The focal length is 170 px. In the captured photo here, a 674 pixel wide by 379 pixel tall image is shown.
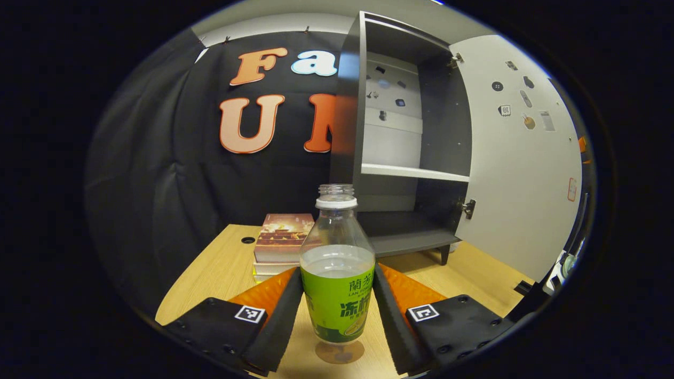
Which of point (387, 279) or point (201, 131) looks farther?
point (201, 131)

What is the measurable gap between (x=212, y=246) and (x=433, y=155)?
902 mm

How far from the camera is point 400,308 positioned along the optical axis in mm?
70

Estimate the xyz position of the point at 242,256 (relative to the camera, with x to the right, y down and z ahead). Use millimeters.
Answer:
(-308, 245, 453)

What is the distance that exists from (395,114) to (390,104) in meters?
0.06

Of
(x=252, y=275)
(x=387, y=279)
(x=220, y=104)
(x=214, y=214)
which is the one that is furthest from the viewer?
(x=214, y=214)

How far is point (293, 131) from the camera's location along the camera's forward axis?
665 millimetres

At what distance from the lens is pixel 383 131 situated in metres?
0.58

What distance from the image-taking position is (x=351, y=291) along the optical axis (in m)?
0.10

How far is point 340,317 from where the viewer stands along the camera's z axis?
0.337 feet

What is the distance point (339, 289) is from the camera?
100 mm

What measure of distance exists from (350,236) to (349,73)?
446 millimetres

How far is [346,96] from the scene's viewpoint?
388mm

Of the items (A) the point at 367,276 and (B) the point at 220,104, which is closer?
(A) the point at 367,276

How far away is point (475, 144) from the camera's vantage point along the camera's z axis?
35.1cm

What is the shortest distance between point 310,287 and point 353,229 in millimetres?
62

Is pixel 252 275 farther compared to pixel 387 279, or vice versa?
pixel 252 275

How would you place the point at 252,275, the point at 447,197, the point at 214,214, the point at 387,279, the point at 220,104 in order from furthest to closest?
1. the point at 214,214
2. the point at 220,104
3. the point at 447,197
4. the point at 252,275
5. the point at 387,279

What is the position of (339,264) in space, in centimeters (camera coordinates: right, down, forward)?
(0.1, 5.8, 10.5)

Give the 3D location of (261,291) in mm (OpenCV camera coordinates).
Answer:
(-51, 79, 88)

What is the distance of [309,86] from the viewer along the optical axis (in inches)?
25.22

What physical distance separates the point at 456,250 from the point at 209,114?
1321 mm

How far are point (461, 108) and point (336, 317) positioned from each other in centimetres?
65.0
